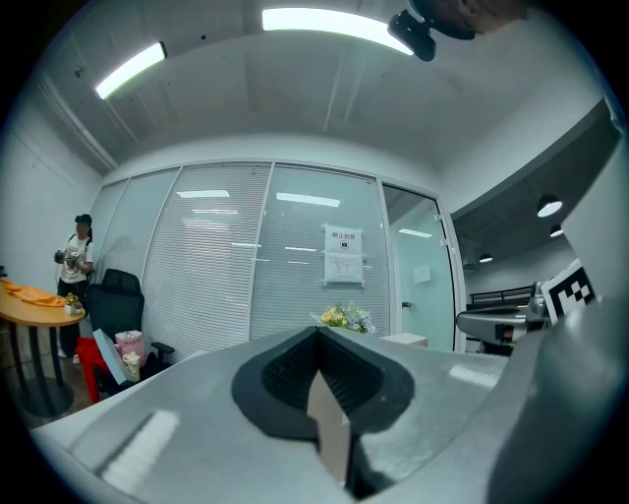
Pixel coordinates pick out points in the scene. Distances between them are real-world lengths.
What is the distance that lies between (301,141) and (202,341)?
208.5cm

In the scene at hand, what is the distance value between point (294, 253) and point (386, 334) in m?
0.971

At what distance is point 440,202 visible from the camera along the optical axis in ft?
5.017

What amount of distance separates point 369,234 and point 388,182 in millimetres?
722

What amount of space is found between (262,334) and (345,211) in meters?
1.167

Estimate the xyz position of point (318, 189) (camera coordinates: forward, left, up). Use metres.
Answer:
(1.279, -0.018, 0.585)

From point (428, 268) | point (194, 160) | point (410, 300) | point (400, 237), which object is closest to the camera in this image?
point (194, 160)

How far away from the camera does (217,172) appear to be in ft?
3.909

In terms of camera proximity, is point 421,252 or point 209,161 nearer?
point 209,161

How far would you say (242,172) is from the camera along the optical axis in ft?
4.013

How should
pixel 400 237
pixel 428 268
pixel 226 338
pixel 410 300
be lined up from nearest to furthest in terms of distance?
pixel 226 338
pixel 428 268
pixel 410 300
pixel 400 237

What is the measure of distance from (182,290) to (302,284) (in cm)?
93.8

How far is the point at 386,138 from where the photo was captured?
1695 millimetres

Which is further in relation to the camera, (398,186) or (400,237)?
(400,237)

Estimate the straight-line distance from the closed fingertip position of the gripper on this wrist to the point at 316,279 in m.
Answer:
0.974

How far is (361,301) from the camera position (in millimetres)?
1081

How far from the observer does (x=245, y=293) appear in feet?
3.165

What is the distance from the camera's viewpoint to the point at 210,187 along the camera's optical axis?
3.735ft

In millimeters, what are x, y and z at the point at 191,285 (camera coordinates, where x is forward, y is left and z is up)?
(912, 947, -240)

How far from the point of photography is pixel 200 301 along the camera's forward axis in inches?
35.34

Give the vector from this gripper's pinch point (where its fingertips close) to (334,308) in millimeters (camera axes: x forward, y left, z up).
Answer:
(392, -54, -138)

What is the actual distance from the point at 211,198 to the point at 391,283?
5.624 feet

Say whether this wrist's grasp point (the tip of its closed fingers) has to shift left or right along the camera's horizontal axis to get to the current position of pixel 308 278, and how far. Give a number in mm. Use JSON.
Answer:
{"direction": "left", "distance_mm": 72}

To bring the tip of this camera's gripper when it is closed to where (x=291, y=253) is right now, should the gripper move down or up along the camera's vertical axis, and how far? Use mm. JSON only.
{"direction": "up", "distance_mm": 58}

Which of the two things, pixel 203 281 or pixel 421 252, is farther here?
pixel 421 252

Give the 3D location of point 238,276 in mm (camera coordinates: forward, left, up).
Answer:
(988, 563, -158)

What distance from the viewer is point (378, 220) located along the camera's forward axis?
1293 mm
